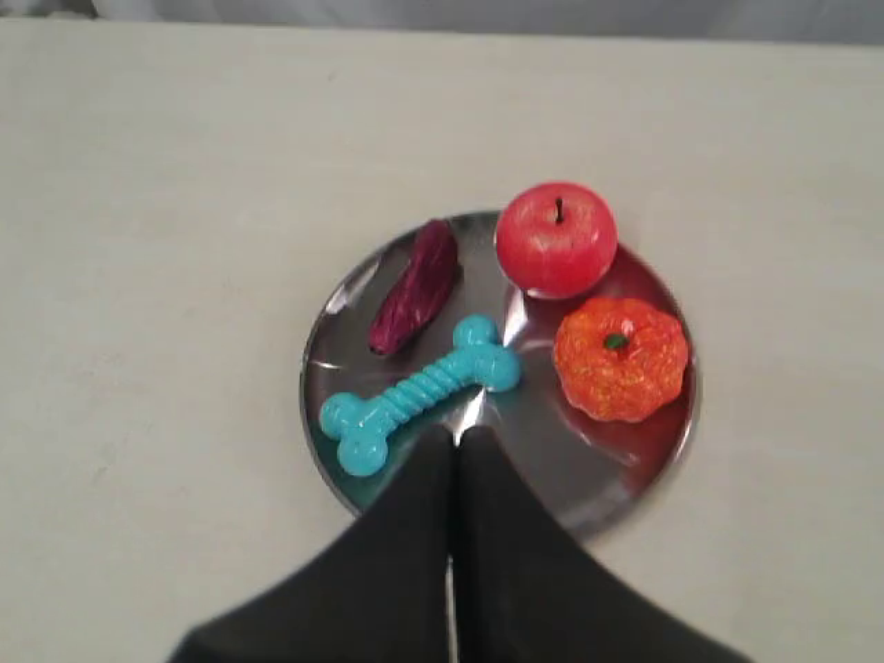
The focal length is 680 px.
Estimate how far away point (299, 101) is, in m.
0.656
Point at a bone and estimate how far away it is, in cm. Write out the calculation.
Pixel: (351, 420)
Endpoints: (340, 442), (500, 344)
Apparent size = √((500 − 340)² + (442 − 344)²) = 188 px
True size ≈ 12.3 cm
Depth = focal length × true size / apparent size = 680 × 12.3 / 188 = 44.5 cm
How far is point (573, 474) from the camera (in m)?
0.418
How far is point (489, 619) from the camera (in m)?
0.062
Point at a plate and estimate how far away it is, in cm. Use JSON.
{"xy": [587, 468], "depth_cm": 41.8}
